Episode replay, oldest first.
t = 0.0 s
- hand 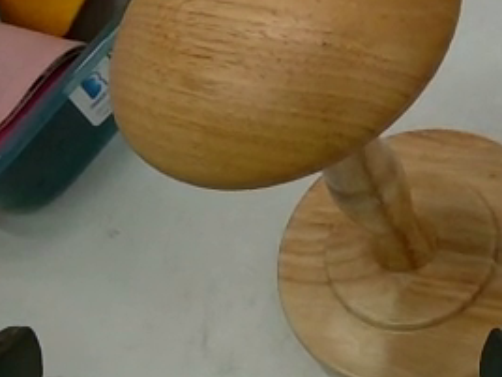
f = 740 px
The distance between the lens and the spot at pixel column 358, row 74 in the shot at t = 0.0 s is 205 mm.
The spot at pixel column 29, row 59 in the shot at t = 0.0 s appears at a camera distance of 511 mm.
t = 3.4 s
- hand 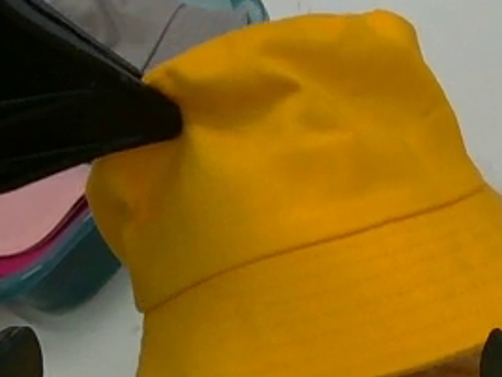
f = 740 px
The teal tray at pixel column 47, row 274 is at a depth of 571 mm.
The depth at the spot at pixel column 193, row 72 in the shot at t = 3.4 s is 256 mm.
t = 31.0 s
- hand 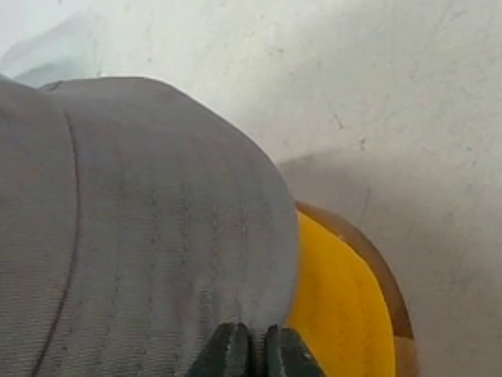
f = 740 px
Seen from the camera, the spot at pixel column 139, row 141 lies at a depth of 178 mm.
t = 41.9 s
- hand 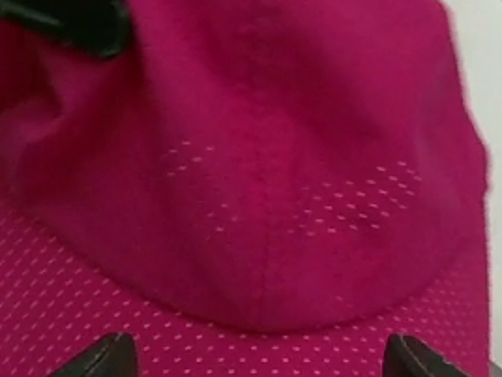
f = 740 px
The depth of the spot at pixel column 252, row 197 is 171 mm.
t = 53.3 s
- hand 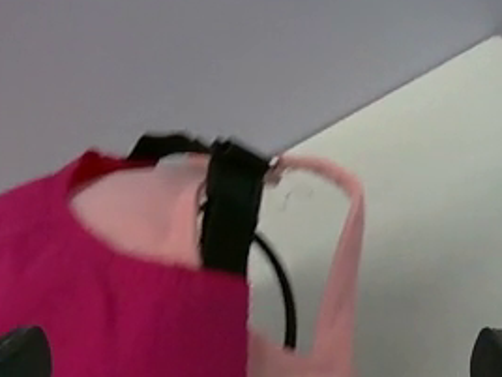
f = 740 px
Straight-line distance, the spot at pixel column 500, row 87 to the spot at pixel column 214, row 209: 352 mm.
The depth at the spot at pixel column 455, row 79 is 552 mm.
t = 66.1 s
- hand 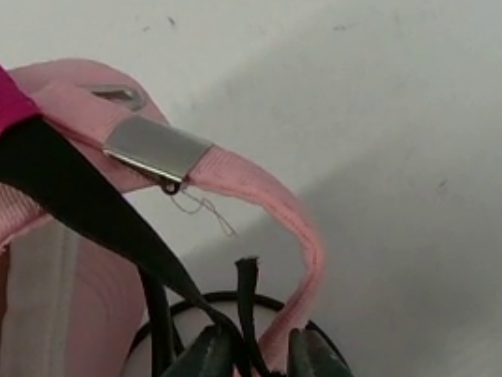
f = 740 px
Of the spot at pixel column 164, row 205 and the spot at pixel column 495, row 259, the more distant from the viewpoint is the spot at pixel column 164, row 205.
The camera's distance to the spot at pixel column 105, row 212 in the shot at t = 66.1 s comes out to 151 mm.
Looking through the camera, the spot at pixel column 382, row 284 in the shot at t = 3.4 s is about 231 mm away.
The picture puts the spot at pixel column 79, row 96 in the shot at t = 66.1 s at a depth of 167 mm.
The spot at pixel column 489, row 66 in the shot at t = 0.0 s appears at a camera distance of 454 mm.
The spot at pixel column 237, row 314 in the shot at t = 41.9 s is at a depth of 180 mm.
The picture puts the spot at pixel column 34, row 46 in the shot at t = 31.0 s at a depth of 621 mm.
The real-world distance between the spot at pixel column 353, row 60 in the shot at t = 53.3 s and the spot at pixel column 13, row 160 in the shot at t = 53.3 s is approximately 240 mm.
